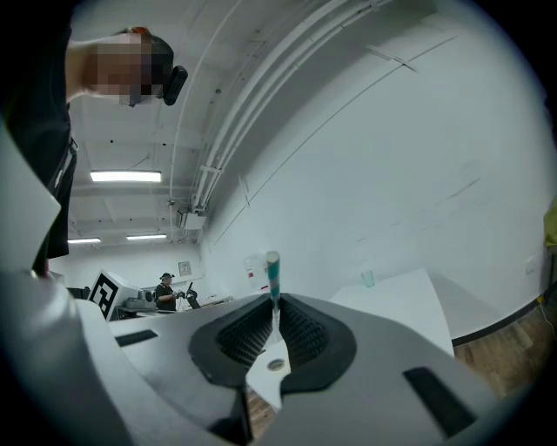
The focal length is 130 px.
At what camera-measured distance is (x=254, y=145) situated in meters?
1.759

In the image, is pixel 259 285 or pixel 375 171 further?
pixel 259 285

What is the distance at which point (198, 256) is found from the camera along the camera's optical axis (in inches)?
158.23

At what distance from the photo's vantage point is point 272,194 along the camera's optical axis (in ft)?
4.924

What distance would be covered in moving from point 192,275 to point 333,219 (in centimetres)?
452.8

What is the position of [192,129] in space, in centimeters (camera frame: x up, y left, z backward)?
(153.7, 141.1, -165.7)

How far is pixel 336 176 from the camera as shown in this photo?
0.983m

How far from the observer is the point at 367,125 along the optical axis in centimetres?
75.9

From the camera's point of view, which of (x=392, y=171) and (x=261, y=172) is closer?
(x=392, y=171)

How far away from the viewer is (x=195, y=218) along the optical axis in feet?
8.931

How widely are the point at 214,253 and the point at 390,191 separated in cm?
332.1

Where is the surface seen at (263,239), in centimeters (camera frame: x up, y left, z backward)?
(-20.4, 19.6, -163.8)

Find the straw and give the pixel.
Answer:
(273, 277)

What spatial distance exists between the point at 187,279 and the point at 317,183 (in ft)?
15.008

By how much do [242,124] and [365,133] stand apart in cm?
127.1

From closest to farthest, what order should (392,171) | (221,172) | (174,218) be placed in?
(392,171), (221,172), (174,218)

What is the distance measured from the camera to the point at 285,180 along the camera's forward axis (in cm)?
137.0

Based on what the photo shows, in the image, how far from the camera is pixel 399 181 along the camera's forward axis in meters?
0.660
